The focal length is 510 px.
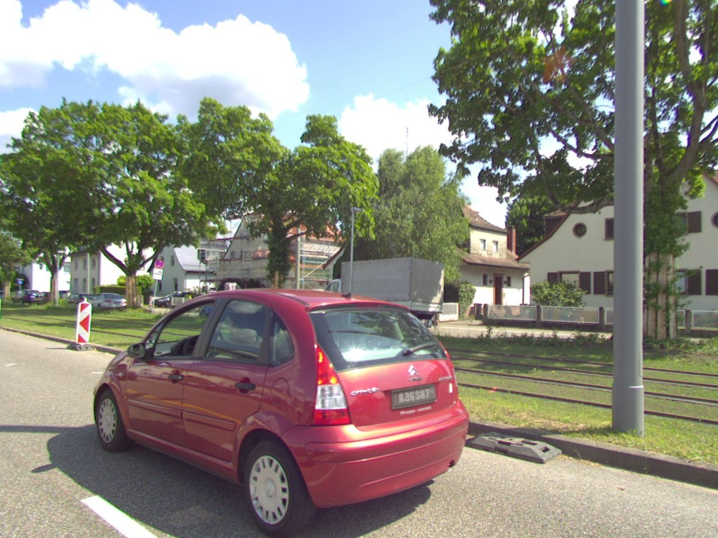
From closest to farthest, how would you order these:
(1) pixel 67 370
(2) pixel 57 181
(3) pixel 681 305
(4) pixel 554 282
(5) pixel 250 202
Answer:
1. (1) pixel 67 370
2. (3) pixel 681 305
3. (5) pixel 250 202
4. (4) pixel 554 282
5. (2) pixel 57 181

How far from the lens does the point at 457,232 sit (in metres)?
31.5

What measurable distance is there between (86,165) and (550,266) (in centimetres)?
3047

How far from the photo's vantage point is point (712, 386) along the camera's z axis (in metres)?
8.37

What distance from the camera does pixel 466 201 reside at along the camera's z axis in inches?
1225

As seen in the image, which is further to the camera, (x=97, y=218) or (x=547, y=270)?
(x=97, y=218)

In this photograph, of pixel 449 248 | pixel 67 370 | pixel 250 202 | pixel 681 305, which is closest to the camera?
pixel 67 370

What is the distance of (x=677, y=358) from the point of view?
11262mm

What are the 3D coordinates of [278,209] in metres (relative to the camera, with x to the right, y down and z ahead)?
(-3.48, -2.51, 22.58)

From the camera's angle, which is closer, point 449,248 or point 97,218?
point 449,248

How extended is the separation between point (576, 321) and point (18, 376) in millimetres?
20353

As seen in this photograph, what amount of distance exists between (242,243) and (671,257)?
4294 cm

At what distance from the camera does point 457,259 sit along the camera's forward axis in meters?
31.1

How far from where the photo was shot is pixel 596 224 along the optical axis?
90.4 feet

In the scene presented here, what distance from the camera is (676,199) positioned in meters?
13.5

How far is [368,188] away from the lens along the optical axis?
22308mm

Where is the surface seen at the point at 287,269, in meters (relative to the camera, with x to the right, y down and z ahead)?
(-3.41, -0.01, 24.78)

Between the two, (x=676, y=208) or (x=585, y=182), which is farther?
(x=585, y=182)

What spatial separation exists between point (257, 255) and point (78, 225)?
50.6 ft

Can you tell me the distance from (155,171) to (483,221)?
933 inches

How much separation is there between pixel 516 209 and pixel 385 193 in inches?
736

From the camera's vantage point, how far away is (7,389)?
7661 millimetres

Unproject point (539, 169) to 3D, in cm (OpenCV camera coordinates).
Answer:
(586, -312, 1655)
